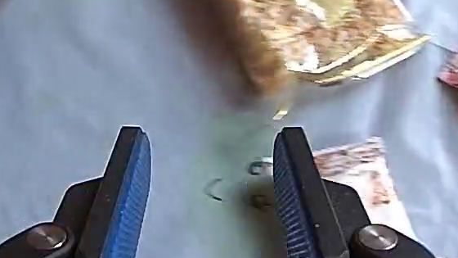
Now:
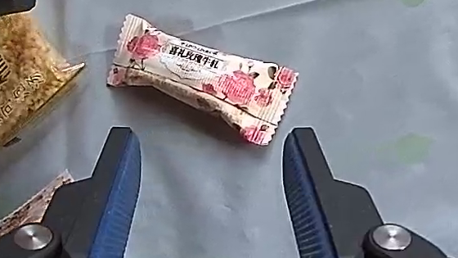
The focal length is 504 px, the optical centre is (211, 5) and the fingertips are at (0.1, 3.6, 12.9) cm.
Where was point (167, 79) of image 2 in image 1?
out of view
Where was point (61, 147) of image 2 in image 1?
[372, 112]
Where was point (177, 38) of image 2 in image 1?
out of view
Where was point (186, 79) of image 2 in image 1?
out of view
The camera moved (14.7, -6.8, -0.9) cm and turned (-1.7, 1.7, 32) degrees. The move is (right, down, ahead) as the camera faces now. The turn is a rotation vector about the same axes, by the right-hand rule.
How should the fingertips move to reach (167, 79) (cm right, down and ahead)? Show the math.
In image 1: out of view, so can't triangulate
Estimated depth ≈ 20.6 cm
Right of the camera = (x - centre x) · depth / focal length = (167 - 211) · 20.6 / 504 = -1.8 cm
Down from the camera = (y - centre y) · depth / focal length = (79 - 5) · 20.6 / 504 = 3.0 cm
From the fingertips = (right, down, depth) - fingertips = (-1.8, 3.0, 20.6) - (0.1, 3.6, 12.9) = (-1.9, -0.6, 7.7) cm
If I closed now, would that point be between the fingertips? no
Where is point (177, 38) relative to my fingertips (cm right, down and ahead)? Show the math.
In image 1: out of view, so can't triangulate
Estimated depth ≈ 21.8 cm
Right of the camera = (x - centre x) · depth / focal length = (177 - 211) · 21.8 / 504 = -1.5 cm
Down from the camera = (y - centre y) · depth / focal length = (38 - 5) · 21.8 / 504 = 1.4 cm
From the fingertips = (right, down, depth) - fingertips = (-1.5, 1.4, 21.8) - (0.1, 3.6, 12.9) = (-1.6, -2.2, 8.9) cm
If I closed now, would that point be between the fingertips? no
